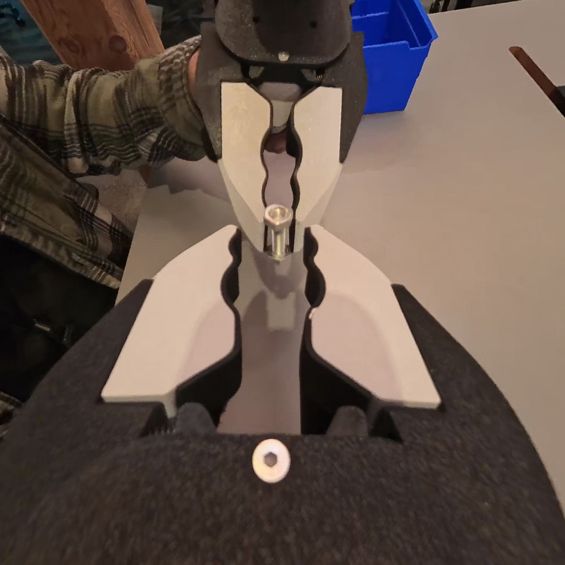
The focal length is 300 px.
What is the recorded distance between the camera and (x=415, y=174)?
1.250ft

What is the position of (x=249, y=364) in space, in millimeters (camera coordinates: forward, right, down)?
(302, -32, 76)

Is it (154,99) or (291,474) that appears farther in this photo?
(154,99)

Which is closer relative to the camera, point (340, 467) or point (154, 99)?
point (340, 467)

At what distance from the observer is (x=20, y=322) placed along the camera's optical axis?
0.275 m

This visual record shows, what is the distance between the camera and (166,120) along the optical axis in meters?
0.263

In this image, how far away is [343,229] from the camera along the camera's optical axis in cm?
35.7

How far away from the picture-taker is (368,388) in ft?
0.222

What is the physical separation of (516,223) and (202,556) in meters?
0.411

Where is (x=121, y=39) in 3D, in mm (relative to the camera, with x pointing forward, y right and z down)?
(567, -335, -508)

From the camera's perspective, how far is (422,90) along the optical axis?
17.73 inches

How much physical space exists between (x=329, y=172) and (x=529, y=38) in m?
0.611

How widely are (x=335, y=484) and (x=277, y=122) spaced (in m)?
0.191

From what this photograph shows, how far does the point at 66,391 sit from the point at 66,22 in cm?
81.8

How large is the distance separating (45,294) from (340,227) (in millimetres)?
328

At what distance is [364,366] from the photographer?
72 millimetres

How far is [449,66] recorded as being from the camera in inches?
18.50

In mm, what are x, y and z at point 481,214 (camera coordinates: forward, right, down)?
(347, 226, -80)

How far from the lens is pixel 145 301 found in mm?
85

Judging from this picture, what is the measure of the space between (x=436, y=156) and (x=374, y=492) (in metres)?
0.438

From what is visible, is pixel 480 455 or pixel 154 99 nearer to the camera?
pixel 480 455
